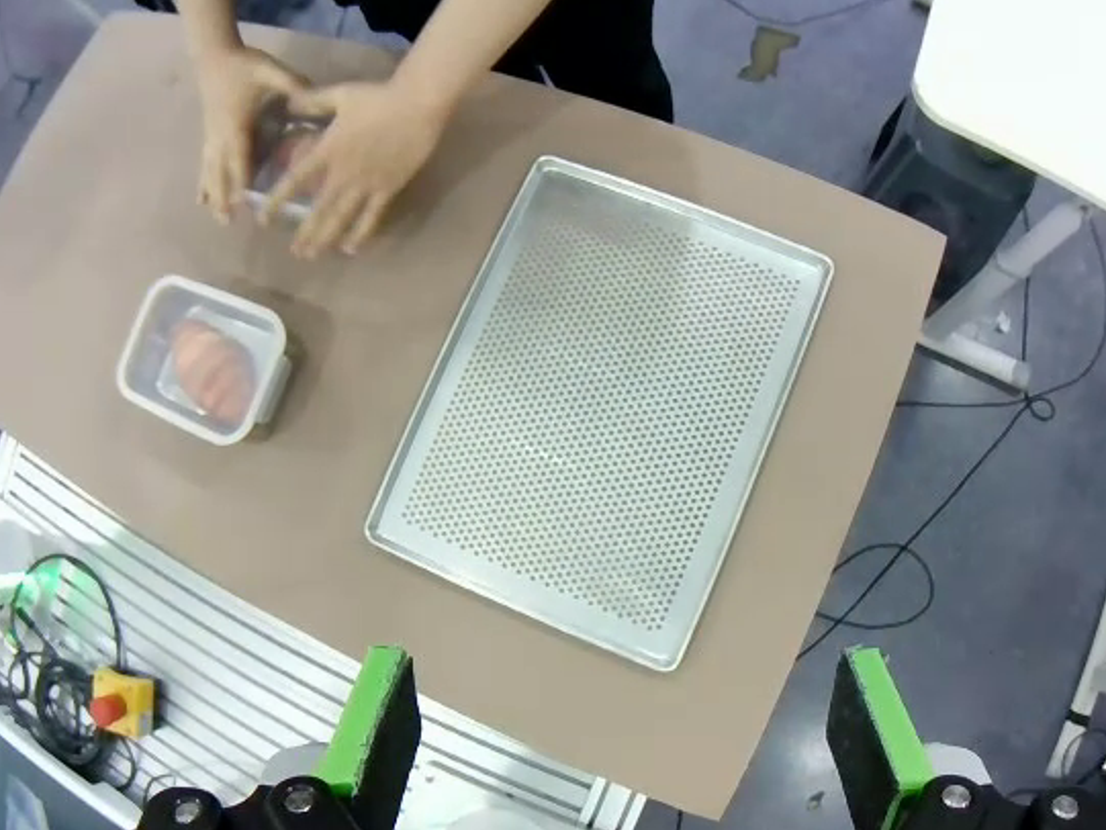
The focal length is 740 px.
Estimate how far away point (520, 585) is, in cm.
64.5
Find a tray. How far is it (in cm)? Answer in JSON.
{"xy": [604, 411], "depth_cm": 66.1}
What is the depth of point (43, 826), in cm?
71.6
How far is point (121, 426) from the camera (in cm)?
68.8
